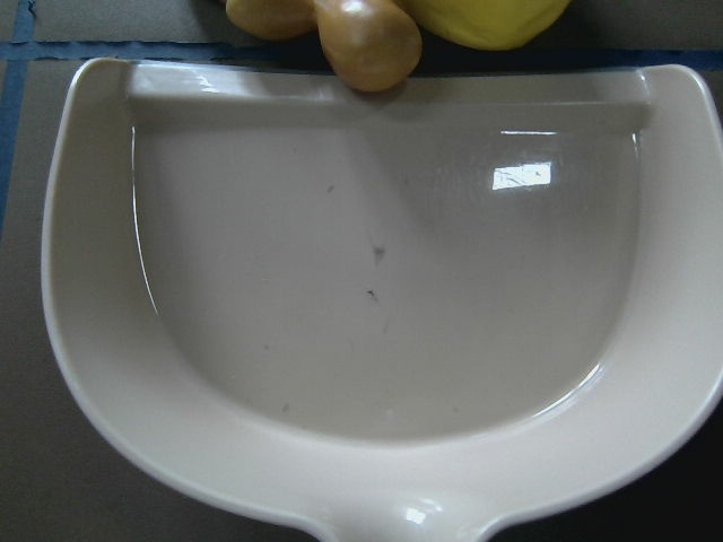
Input: What depth does the camera see pixel [336, 296] at?
A. 12.9 inches
B. 8.5 inches
C. 5.6 inches
Output: B
Input: Range to pixel [297, 233]?
A. 5.1 inches
B. 14.8 inches
C. 8.7 inches
D. 25.1 inches
Output: C
Input: From the camera, how far is pixel [401, 363]?
A. 24.6 inches
B. 4.8 inches
C. 8.3 inches
D. 14.3 inches
Output: C
Input: Is the distance from the camera to pixel [646, 210] greater than the distance to pixel [81, 335]?
A. Yes
B. No
Output: A
Input: Roughly how far is pixel [81, 335] from pixel [646, 210] in the actual scene?
A. 4.8 inches
B. 9.0 inches
Output: B
Input: the depth at pixel [556, 360]?
A. 17.6 inches
B. 8.3 inches
Output: B
Input: Estimate depth: pixel [388, 251].
A. 4.9 inches
B. 8.6 inches
Output: B
